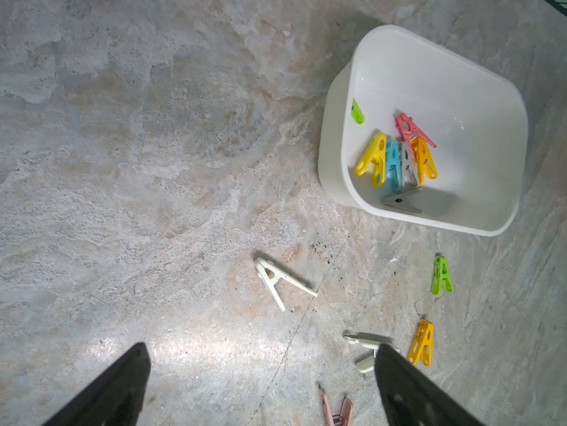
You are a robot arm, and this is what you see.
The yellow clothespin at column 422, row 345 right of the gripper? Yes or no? Yes
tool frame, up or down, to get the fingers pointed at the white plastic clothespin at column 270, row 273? down
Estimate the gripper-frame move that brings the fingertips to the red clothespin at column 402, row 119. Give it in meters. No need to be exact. 0.17 to the right / 0.05 up / 0.25 forward
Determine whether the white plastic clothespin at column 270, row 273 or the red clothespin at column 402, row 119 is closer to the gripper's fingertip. white plastic clothespin
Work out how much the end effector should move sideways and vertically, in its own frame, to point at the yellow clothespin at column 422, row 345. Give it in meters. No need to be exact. 0.21 to the right / 0.19 down
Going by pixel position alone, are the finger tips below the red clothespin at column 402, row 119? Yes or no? Yes
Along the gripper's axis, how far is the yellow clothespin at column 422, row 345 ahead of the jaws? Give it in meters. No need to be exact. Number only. 0.14
